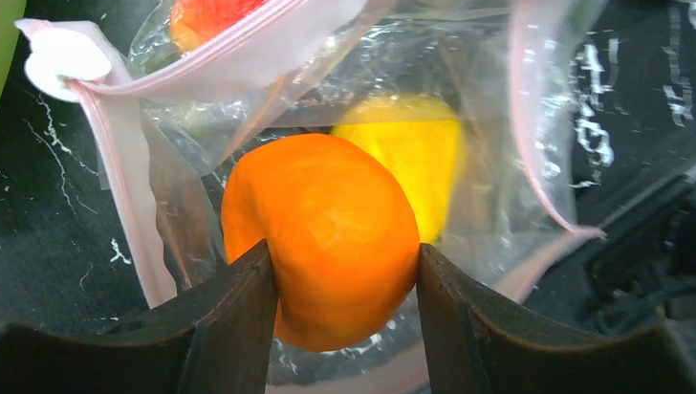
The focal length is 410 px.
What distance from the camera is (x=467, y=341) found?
83 millimetres

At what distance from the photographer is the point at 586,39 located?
1.017 ft

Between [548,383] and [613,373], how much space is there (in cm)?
1.0

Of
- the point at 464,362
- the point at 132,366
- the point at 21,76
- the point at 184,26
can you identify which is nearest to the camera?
the point at 132,366

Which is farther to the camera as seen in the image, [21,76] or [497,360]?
[21,76]

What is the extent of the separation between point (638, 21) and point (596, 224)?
0.17m

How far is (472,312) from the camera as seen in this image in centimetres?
8.4

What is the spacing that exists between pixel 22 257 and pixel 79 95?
0.16 metres

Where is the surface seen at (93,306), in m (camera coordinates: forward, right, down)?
(0.222, -0.137, 0.059)

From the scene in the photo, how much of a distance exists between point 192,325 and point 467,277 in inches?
2.63

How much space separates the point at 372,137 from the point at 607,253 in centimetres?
24.0

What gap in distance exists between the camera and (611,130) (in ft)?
1.06

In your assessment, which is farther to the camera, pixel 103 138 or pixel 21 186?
pixel 21 186

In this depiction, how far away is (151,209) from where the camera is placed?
116mm

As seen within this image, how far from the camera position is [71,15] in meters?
0.21

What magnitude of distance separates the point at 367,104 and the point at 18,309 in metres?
0.21

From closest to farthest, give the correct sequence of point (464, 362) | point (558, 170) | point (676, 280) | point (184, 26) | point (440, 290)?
point (464, 362), point (440, 290), point (184, 26), point (558, 170), point (676, 280)

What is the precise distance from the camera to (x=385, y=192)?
0.416 feet

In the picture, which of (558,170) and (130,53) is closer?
(130,53)

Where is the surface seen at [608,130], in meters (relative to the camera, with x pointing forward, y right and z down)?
(0.321, 0.206, -0.053)

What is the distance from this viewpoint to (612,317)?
32.4cm

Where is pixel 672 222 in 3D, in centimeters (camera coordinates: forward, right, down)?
(33.3, 26.8, 2.1)

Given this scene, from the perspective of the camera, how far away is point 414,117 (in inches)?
7.91
